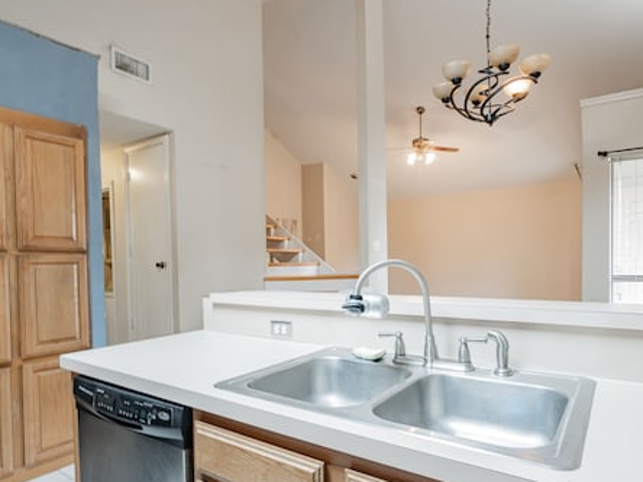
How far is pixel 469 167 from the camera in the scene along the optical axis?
271 inches

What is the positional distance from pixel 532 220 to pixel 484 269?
46.1 inches

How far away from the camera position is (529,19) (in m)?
4.39

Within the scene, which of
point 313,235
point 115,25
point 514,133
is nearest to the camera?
point 115,25

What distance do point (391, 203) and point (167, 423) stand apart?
7.74m

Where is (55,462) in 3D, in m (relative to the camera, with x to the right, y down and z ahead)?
(-1.48, 1.24, 2.29)

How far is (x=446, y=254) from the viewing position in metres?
7.89

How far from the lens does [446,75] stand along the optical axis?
10.5 ft

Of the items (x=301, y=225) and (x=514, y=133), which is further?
(x=301, y=225)

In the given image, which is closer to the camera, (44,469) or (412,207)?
(44,469)

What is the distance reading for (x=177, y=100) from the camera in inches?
141

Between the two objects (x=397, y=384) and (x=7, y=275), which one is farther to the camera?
(x=7, y=275)

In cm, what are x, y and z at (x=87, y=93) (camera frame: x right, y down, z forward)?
(-141, -89, 263)

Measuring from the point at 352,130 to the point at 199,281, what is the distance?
394cm

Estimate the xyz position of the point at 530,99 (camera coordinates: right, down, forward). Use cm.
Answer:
(260, -175, 516)

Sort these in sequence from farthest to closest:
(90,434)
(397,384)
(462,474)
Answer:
(90,434) > (397,384) > (462,474)

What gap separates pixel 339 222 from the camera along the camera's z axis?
800cm

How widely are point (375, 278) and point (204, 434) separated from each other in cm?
344

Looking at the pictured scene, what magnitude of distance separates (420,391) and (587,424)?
0.43 metres

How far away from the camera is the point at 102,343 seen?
2566mm

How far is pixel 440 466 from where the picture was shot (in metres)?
0.66

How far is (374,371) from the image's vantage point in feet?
4.19

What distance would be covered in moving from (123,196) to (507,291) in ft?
20.7
